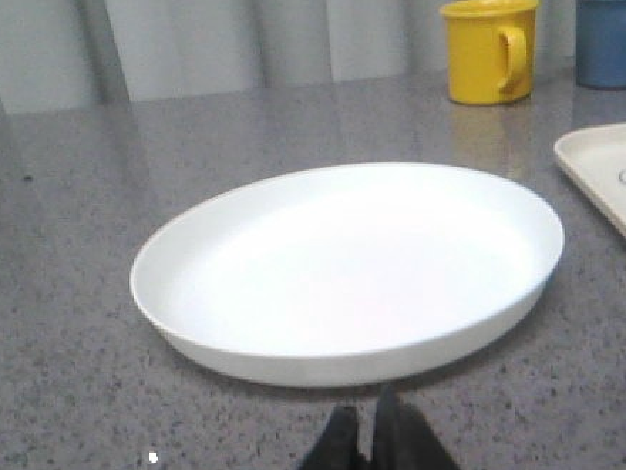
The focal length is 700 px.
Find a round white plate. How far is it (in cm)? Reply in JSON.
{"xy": [356, 274], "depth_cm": 32.0}
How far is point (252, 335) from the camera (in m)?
0.279
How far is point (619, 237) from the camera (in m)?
0.330
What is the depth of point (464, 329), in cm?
23.5
